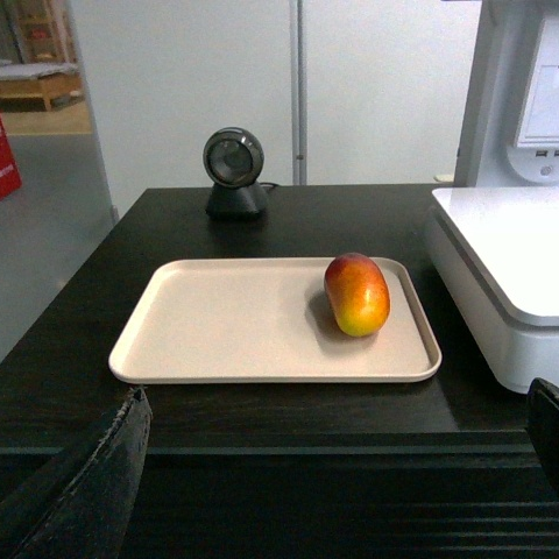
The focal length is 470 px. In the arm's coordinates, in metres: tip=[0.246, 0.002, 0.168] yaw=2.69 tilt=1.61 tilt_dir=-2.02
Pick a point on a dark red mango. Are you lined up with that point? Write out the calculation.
Dark red mango: at (356, 294)
Where the gripper would land, going straight down: below the image
Error right in the image ≈ 0.052 m
Error up in the image ≈ 0.310 m
Image right, in the arm's axes = (cos(yaw), sin(yaw)) = (cos(2.69), sin(2.69)) = (-0.900, 0.436)
Image up, in the arm's axes = (-sin(yaw), cos(yaw)) = (-0.436, -0.900)
Move = error right · image right + error up · image up = 0.052 · (-0.900, 0.436) + 0.310 · (-0.436, -0.900) = (-0.182, -0.256) m
Goal = tip + move = (0.246, 0.002) + (-0.182, -0.256) = (0.064, -0.254) m
Distance to move = √((-0.182)² + (-0.256)²) = 0.314 m
Lined up (within 0.02 m)? 0.314 ≥ 0.02, so no
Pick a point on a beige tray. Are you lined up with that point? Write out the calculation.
Beige tray: at (226, 326)
Where the gripper would land, going straight down: below the image
Error right in the image ≈ -0.077 m
Error up in the image ≈ 0.332 m
Image right, in the arm's axes = (cos(yaw), sin(yaw)) = (cos(2.69), sin(2.69)) = (-0.900, 0.436)
Image up, in the arm's axes = (-sin(yaw), cos(yaw)) = (-0.436, -0.900)
Move = error right · image right + error up · image up = -0.077 · (-0.900, 0.436) + 0.332 · (-0.436, -0.900) = (-0.075, -0.332) m
Goal = tip + move = (0.246, 0.002) + (-0.075, -0.332) = (0.171, -0.330) m
Distance to move = √((-0.075)² + (-0.332)²) = 0.340 m
Lined up (within 0.02 m)? 0.340 ≥ 0.02, so no
